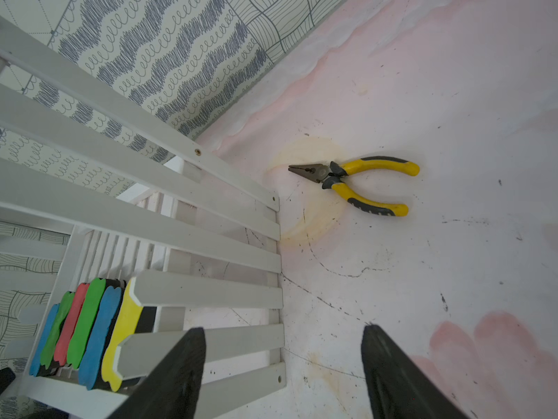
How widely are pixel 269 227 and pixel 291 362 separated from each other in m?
0.140

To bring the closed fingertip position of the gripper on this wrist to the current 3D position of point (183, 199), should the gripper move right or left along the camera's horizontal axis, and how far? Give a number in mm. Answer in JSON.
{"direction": "left", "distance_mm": 83}

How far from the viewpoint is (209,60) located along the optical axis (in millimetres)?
450

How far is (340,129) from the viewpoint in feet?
1.015

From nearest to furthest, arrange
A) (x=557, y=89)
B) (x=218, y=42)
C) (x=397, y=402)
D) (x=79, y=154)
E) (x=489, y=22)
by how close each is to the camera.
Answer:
(x=397, y=402), (x=79, y=154), (x=557, y=89), (x=489, y=22), (x=218, y=42)

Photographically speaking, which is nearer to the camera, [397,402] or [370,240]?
[397,402]

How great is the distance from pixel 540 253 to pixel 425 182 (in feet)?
0.306

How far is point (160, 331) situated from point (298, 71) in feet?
1.304

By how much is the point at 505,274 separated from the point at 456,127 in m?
0.131

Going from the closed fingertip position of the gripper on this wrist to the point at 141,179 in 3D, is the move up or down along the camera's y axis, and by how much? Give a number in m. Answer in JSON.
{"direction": "up", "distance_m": 0.069}

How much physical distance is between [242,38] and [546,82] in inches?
16.73

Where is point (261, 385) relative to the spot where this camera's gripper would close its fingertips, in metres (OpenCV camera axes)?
(-0.017, 0.104, 0.125)

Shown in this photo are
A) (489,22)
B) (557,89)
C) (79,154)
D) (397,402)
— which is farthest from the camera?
(489,22)

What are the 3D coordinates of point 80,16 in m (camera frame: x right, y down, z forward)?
(-0.311, -0.282, 0.363)

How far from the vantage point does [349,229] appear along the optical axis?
10.22 inches

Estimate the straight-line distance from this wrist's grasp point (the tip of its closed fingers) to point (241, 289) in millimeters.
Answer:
134

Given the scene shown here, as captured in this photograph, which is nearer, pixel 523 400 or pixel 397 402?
pixel 397 402

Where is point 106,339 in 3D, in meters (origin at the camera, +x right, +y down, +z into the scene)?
(-0.139, 0.097, 0.191)

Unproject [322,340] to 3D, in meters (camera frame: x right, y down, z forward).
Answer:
(0.044, 0.124, 0.241)

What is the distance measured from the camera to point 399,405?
0.214 feet

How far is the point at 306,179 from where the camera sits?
31.7 cm

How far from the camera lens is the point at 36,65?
0.448 ft

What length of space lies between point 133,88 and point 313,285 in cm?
49.0

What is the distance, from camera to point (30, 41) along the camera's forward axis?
0.448ft

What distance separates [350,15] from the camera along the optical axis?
1.193ft

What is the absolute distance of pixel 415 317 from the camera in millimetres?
201

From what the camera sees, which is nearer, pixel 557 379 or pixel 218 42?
pixel 557 379
